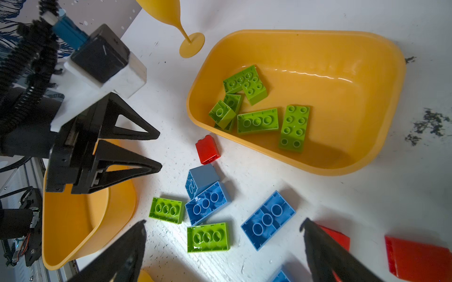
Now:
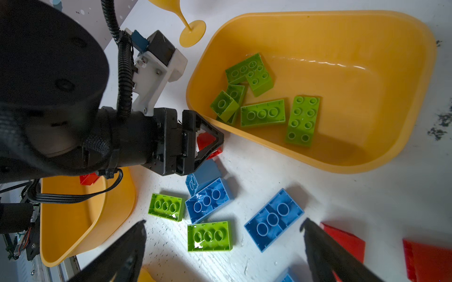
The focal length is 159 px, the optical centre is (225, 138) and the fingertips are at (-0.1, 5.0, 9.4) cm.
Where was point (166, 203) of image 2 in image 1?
[166, 207]
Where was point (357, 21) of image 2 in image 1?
[340, 40]
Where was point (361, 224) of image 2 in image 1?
[347, 223]
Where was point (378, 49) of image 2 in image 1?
[360, 64]
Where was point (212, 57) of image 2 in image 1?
[211, 69]
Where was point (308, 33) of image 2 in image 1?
[298, 49]
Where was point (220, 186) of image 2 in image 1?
[218, 189]
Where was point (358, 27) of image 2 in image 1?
[341, 45]
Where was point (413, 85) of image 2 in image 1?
[387, 97]
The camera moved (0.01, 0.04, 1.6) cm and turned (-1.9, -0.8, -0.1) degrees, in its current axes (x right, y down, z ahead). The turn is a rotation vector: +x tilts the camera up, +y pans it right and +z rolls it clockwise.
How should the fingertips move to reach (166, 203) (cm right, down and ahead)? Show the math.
In image 1: (166, 207)
Lens distortion: small
With the camera's turn undone = (166, 207) rotated by (1.9, 0.8, 0.1) degrees = (169, 200)
Disparity in x = 169 - 166 = 3 px, too small to triangulate
Estimated depth ~ 26.0 cm
Right of the camera ~ -9.6 cm
Down from the camera ~ 10.0 cm
Offset = (right, down, depth) - fingertips = (-9.6, 10.0, 26.0) - (-0.1, 5.0, 9.4) = (-9.5, 5.0, 16.6) cm
Would closing now pinch that exact spot? no
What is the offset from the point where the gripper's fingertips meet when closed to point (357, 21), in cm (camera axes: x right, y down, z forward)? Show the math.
In image 1: (340, 40)
Lens distortion: small
With the camera's turn undone = (340, 40) rotated by (1.9, 0.8, 0.1) degrees = (346, 32)
Disparity in x = 346 - 357 = -11 px
Pixels from centre = 346 - 225 = 121 px
Depth = (focal length * move right - pixels from centre * move ahead) / disparity = (159 * 0.01 - 121 * 1.6) / (-11) = (1.59 - 193.6) / (-11) = -192.01 / (-11) = 17.5 cm
Right of the camera ~ 14.6 cm
Down from the camera ~ -12.1 cm
Offset = (right, down, depth) - fingertips = (14.6, -12.1, 17.5) - (-0.1, 5.0, 9.4) = (14.7, -17.1, 8.1) cm
Would closing now pinch that exact spot? no
